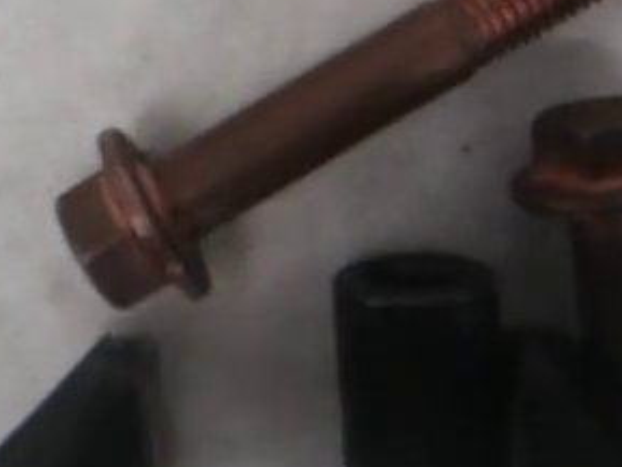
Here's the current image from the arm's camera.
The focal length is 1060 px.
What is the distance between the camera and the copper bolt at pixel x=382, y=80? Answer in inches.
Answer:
Around 4.2 in
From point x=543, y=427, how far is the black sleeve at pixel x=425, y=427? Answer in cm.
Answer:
Around 1.5 cm
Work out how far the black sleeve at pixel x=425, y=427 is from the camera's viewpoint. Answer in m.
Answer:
Around 0.108 m
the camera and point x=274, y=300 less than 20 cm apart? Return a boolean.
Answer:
True
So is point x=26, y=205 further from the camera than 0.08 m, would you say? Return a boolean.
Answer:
True
